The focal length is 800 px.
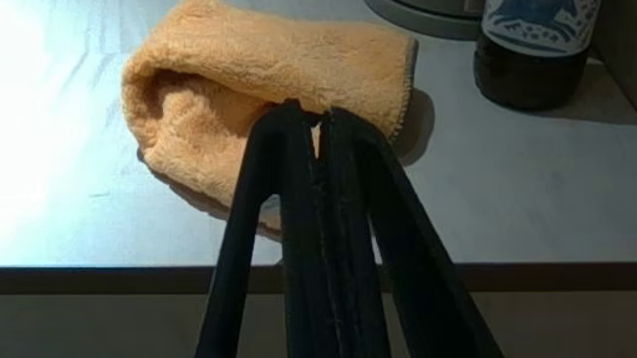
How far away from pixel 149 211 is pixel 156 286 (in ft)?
0.145

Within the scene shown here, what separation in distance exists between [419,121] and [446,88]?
41 mm

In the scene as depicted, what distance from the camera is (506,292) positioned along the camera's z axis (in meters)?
0.405

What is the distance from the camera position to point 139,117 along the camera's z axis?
16.97 inches

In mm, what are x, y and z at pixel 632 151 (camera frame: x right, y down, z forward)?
(176, -16, 467)

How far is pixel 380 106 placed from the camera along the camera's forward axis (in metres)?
0.428

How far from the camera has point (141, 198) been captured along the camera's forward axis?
413 mm

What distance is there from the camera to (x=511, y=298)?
0.409 m

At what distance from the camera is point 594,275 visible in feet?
1.327

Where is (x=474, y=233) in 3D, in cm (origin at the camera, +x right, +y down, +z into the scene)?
(7.6, 2.7, 40.7)

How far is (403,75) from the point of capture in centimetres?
44.3

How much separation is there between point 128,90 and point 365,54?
13.3cm

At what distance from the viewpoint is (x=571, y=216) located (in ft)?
1.384

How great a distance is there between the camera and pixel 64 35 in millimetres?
545

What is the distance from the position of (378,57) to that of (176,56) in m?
0.113

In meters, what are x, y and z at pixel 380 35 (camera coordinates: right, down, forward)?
(0.034, -0.083, 0.467)

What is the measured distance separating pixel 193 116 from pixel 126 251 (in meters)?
0.084
